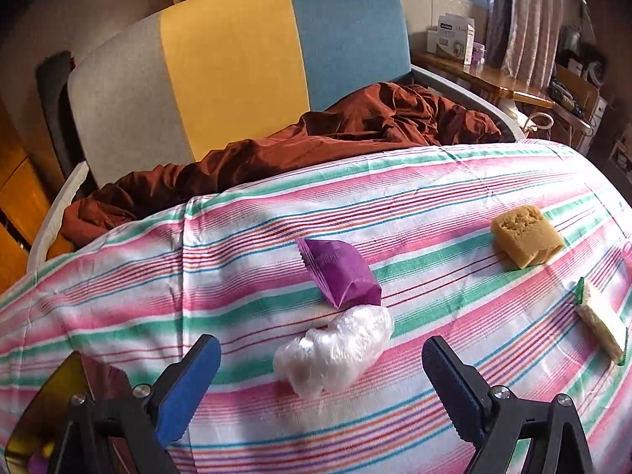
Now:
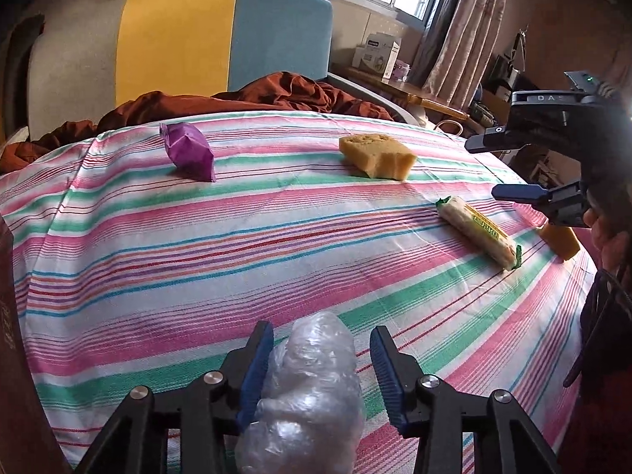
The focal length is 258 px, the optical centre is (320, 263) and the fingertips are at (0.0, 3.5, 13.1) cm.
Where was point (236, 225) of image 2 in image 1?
[421, 383]
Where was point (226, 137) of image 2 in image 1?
[365, 218]
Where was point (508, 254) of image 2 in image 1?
[619, 351]
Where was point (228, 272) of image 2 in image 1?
[422, 440]
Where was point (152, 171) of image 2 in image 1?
[294, 296]
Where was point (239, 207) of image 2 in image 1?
[418, 356]
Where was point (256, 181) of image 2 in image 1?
[426, 308]
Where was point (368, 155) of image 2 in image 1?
[526, 253]
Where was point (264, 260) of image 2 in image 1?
[448, 423]
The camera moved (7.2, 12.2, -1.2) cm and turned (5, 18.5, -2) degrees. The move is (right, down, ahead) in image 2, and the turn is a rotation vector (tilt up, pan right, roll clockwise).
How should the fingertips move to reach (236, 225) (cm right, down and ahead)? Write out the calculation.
Same point in image 1: (421, 383)
Lens distortion: too large to triangulate
Depth by eye ≈ 16.7 cm
Right of the camera ≈ -5.7 cm
Down from the camera ≈ -2.6 cm
From the fingertips = (right, down, depth) - fingertips = (-5.7, -2.6, 16.7) - (0.0, 3.5, 13.1) = (-5.7, -6.1, 3.6) cm
Between the fingers? no
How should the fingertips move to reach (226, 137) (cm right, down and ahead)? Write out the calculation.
Same point in image 1: (365, 218)
Lens distortion: too large to triangulate
Depth by eye ≈ 25.3 cm
Right of the camera ≈ -10.7 cm
Down from the camera ≈ -14.3 cm
From the fingertips = (right, down, depth) - fingertips = (-10.7, -14.3, 25.3) - (0.0, 3.5, 13.1) = (-10.7, -17.8, 12.2) cm
Between the fingers? no
